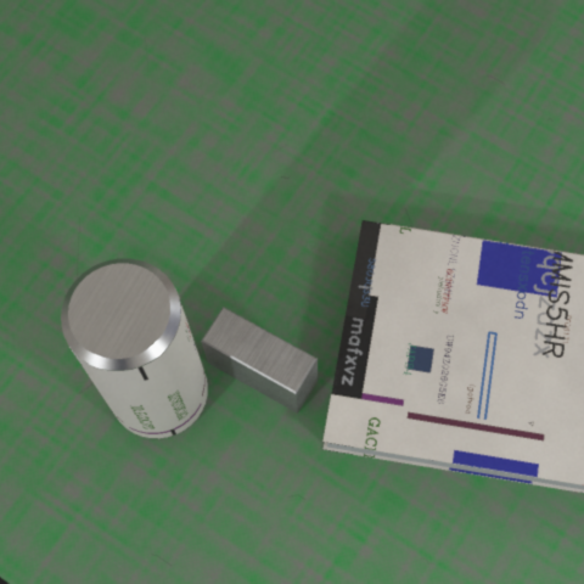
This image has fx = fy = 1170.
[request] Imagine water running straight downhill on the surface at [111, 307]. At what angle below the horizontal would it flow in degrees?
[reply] 0
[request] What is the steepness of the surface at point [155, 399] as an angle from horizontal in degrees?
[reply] 90
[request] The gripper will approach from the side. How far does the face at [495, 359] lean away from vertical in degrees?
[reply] 90
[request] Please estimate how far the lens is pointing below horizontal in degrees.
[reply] 69
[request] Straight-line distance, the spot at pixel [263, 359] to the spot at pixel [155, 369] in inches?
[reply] 3.7
